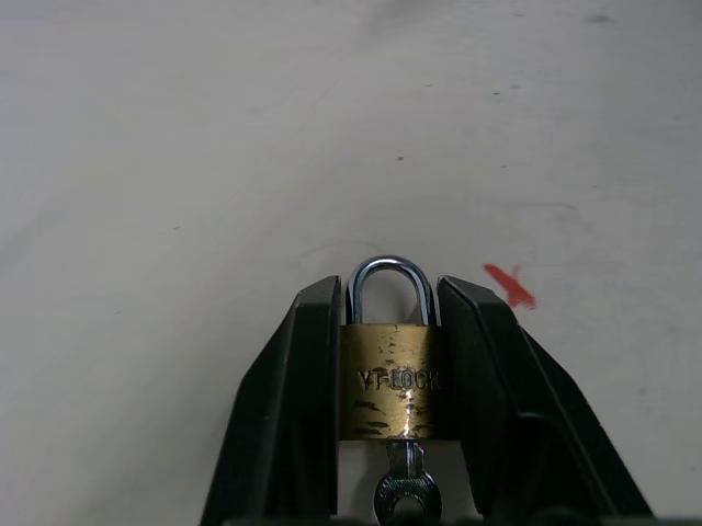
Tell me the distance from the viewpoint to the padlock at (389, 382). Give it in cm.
It's about 8.5 cm away.
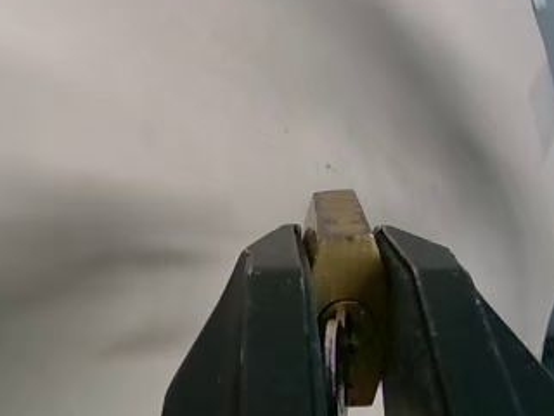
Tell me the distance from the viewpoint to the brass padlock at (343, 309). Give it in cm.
It's about 9.0 cm away.
